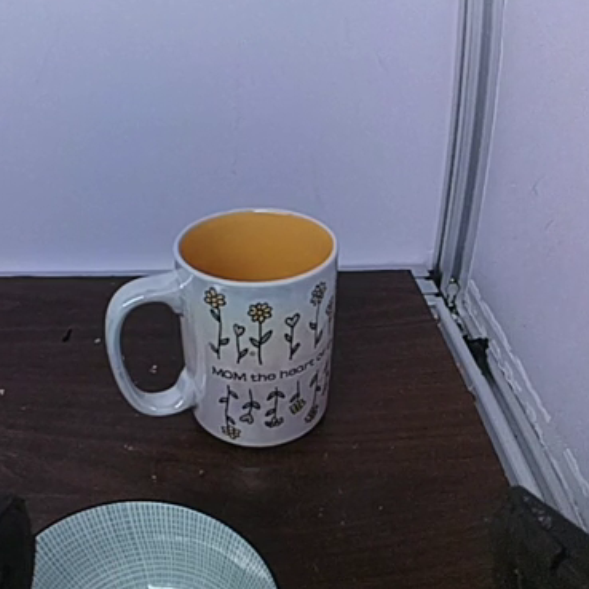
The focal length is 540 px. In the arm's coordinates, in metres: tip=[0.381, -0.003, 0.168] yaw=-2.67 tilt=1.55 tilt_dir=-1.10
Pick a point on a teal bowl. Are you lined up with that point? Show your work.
Teal bowl: at (120, 564)
Spot straight below the gripper: below the image
Error right in the image ≈ -0.061 m
Error up in the image ≈ 0.063 m
Image right, in the arm's axes = (cos(yaw), sin(yaw)) = (cos(-2.67), sin(-2.67)) = (-0.891, -0.454)
Image up, in the arm's axes = (-sin(yaw), cos(yaw)) = (0.454, -0.891)
Move = error right × image right + error up × image up = -0.061 × (-0.891, -0.454) + 0.063 × (0.454, -0.891) = (0.083, -0.028) m
Goal = tip + move = (0.381, -0.003) + (0.083, -0.028) = (0.464, -0.031) m
Distance to move = √(0.083² + (-0.028)²) = 0.088 m
Lined up (within 0.02 m)? 0.088 ≥ 0.02, so no
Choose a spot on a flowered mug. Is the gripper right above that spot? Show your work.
Flowered mug: at (248, 288)
Spot straight below the gripper: below the image
Error right in the image ≈ -0.003 m
Error up in the image ≈ 0.157 m
Image right, in the arm's axes = (cos(yaw), sin(yaw)) = (cos(-2.67), sin(-2.67)) = (-0.891, -0.454)
Image up, in the arm's axes = (-sin(yaw), cos(yaw)) = (0.454, -0.891)
Move = error right × image right + error up × image up = -0.003 × (-0.891, -0.454) + 0.157 × (0.454, -0.891) = (0.074, -0.139) m
Goal = tip + move = (0.381, -0.003) + (0.074, -0.139) = (0.455, -0.142) m
Distance to move = √(0.074² + (-0.139)²) = 0.157 m
Lined up (within 0.02 m)? 0.157 ≥ 0.02, so no
